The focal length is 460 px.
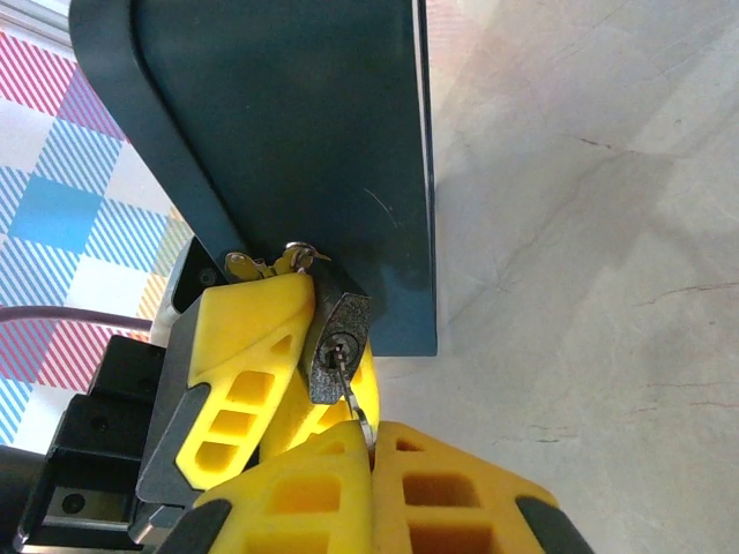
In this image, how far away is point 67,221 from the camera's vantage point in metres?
0.611

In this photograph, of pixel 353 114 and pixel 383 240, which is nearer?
pixel 353 114

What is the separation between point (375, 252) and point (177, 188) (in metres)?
0.061

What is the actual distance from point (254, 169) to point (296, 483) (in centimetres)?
7.9

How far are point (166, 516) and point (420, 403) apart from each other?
0.136 m

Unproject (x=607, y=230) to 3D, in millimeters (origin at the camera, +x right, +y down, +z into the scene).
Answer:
(86, -17, 159)

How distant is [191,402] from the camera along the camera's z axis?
11.0 cm

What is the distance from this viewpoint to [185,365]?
0.382 feet

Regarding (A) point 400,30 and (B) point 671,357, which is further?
(B) point 671,357

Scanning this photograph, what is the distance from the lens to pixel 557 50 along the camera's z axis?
0.212 metres

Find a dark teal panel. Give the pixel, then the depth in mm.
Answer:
(301,139), 110 mm

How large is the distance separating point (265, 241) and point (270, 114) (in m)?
0.045

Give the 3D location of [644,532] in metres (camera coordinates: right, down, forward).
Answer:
(0.075, 0.068, 0.120)

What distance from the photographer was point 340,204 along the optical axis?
127mm

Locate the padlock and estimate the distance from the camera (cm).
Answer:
(337, 332), 11.6 cm

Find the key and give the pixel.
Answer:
(355, 402)

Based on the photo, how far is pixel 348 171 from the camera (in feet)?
0.386

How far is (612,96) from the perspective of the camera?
0.571 feet

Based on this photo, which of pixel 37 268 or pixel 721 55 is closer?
pixel 721 55

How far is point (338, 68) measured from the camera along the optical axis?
0.095m
